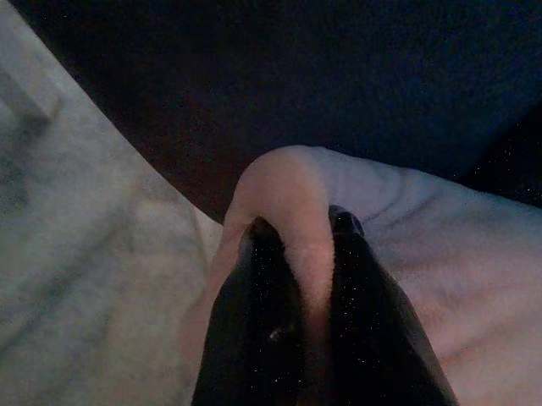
Operator: Could you work out the distance between the point at (362,282) and the point at (429,264), in metres?
Robot: ~0.042 meters
Operator: I'd like the distance from the camera to the point at (412,173). Report lengths in metres.
Robot: ~0.120 meters
Operator: How far does the camera sit from the point at (429,264), in metres?
Robot: ~0.096 meters
Operator: From this vantage point, how far off is the point at (456,339), in metres?
Robot: ~0.082 meters
Operator: Please compute the straight-line distance between the point at (212,364) and the point at (361,206). Report lengths in metres.
Robot: ~0.067 meters
